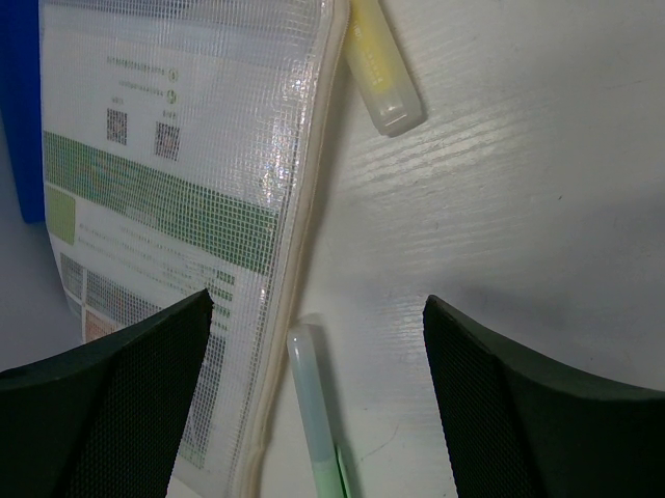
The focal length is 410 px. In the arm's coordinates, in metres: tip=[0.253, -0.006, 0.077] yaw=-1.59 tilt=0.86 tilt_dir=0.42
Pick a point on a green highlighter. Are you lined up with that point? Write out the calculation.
Green highlighter: pixel (328, 469)
Where the gripper would land, going straight down: (379, 271)
Gap right in the picture: about -0.022 m
Gap up in the picture: about -0.110 m
Picture right, in the arm's axes = (cos(yaw), sin(yaw)) = (cos(-1.59), sin(-1.59)) = (-0.019, -1.000)
Picture up, in the arm's axes = (-sin(yaw), cos(yaw)) = (1.000, -0.019)
Move = gap right * picture right + gap up * picture up = -0.022 * (-0.019, -1.000) + (-0.110) * (1.000, -0.019) = (-0.110, 0.024) m
New position = tip + move = (0.253, -0.006) + (-0.110, 0.024) = (0.143, 0.018) m
Distance to move = sqrt((-0.110)^2 + 0.024^2) = 0.113 m
Lined up (within 0.02 m)? 0.113 >= 0.02, so no
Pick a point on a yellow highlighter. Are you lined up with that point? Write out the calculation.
Yellow highlighter: pixel (375, 61)
Where the gripper would land, going straight down: (379, 271)
Gap right in the picture: about 0.001 m
Gap up in the picture: about 0.099 m
Picture right, in the arm's axes = (cos(yaw), sin(yaw)) = (cos(-1.59), sin(-1.59)) = (-0.019, -1.000)
Picture up, in the arm's axes = (-sin(yaw), cos(yaw)) = (1.000, -0.019)
Move = gap right * picture right + gap up * picture up = 0.001 * (-0.019, -1.000) + 0.099 * (1.000, -0.019) = (0.099, -0.003) m
New position = tip + move = (0.253, -0.006) + (0.099, -0.003) = (0.352, -0.009) m
Distance to move = sqrt(0.099^2 + (-0.003)^2) = 0.099 m
Lined up (within 0.02 m)? 0.099 >= 0.02, so no
